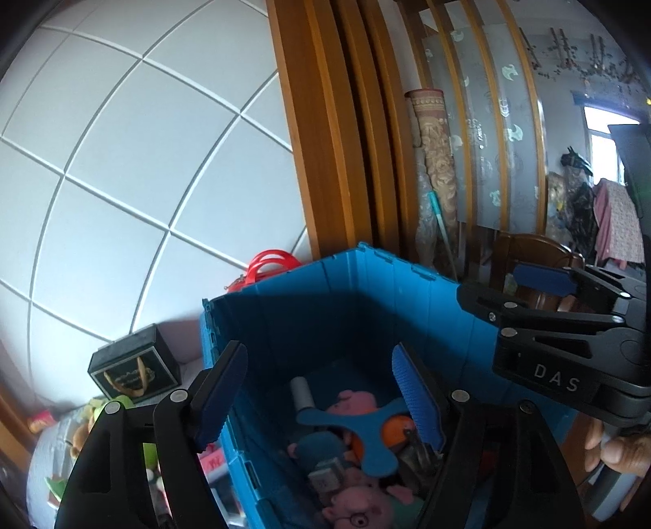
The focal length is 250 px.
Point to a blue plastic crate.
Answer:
(326, 309)

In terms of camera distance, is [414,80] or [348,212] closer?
[348,212]

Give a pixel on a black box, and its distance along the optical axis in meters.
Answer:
[134, 366], 0.551 meters

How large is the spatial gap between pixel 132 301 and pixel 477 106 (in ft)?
5.699

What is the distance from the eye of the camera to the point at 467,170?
1.092 meters

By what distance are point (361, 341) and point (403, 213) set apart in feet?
1.838

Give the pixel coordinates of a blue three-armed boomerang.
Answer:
(365, 431)

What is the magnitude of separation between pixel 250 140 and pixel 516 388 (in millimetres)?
912

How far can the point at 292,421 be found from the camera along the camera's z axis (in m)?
0.510

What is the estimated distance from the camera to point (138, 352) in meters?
0.555

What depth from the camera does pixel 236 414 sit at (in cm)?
23.4

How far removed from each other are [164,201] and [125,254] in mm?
201

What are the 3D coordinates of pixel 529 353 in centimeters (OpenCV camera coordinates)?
(7.8, 2.8, 6.7)

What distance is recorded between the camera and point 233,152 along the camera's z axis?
678 mm

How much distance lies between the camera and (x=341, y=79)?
622 millimetres

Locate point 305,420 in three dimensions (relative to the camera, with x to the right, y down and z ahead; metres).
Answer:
(-0.030, 0.285, 0.447)

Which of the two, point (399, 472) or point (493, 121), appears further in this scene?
point (493, 121)

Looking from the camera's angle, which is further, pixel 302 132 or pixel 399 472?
pixel 302 132

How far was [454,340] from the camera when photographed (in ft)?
1.314

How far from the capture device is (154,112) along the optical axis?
496 millimetres
